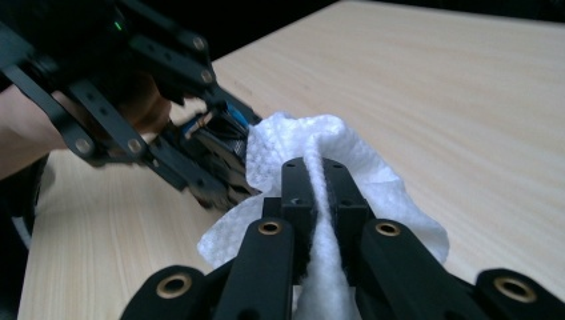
Q1. Point (145, 127) or point (347, 216), which one's closer?
1: point (347, 216)
2: point (145, 127)
A1. 1

Q2. Give the depth of point (551, 91) relative to the camera.
1: 436 millimetres
2: 255 millimetres
A2. 2

Q3. Distance of point (320, 246) from the lens?
1: 75 millimetres
2: 129 millimetres
A3. 1

Q4. Estimate how far point (320, 246) lies from point (353, 183) in the physical scene. Use mm.
A4. 21 millimetres.

Q5. Report the point-to-point distance between point (347, 216) and point (409, 234). Use mm.
A5. 15 millimetres.

